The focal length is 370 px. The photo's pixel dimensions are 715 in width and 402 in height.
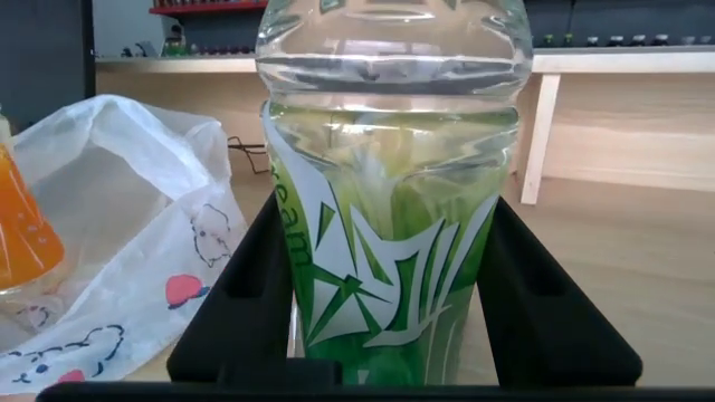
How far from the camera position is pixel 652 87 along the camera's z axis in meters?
0.445

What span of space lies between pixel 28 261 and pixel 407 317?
1.232 ft

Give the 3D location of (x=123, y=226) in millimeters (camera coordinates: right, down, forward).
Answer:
(-269, 26, 426)

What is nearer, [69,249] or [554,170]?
[69,249]

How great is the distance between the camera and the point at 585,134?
1.619 ft

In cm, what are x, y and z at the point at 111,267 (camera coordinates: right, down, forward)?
(-18.4, 4.8, 27.7)

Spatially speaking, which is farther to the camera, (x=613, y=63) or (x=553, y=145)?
(x=553, y=145)

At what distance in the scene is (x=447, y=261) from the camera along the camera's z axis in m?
0.085

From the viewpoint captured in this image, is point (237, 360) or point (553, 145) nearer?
point (237, 360)

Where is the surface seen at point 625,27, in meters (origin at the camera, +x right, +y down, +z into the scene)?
(1.284, -0.842, 1.739)

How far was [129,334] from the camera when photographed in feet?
0.830

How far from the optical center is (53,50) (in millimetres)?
487

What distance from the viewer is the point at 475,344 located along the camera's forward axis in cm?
26.1

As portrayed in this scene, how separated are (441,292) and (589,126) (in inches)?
20.08

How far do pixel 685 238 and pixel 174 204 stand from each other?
502 millimetres

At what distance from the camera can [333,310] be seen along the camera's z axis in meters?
0.087

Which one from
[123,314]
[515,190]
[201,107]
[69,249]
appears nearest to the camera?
[123,314]

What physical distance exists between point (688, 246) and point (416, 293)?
427 millimetres

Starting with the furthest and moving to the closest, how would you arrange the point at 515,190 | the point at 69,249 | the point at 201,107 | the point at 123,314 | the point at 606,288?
the point at 201,107, the point at 515,190, the point at 69,249, the point at 606,288, the point at 123,314

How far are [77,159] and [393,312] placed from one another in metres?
0.458

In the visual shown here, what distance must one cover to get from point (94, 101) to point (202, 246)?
0.232 metres

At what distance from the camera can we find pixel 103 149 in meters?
0.422

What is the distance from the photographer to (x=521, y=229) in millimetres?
99
